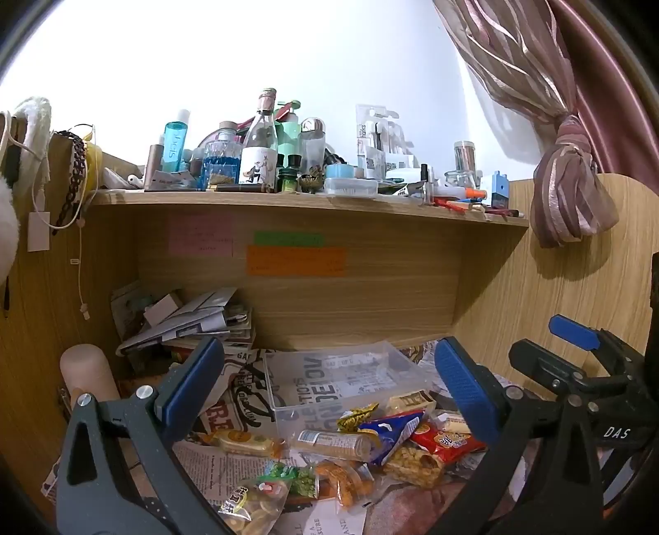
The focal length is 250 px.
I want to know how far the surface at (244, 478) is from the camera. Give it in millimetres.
216 mm
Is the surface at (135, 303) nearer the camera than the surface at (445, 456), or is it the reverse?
the surface at (445, 456)
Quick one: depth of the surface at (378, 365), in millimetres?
517 mm
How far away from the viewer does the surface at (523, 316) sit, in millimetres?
388 mm
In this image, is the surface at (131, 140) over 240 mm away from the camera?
yes
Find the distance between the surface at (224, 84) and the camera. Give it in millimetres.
426 mm
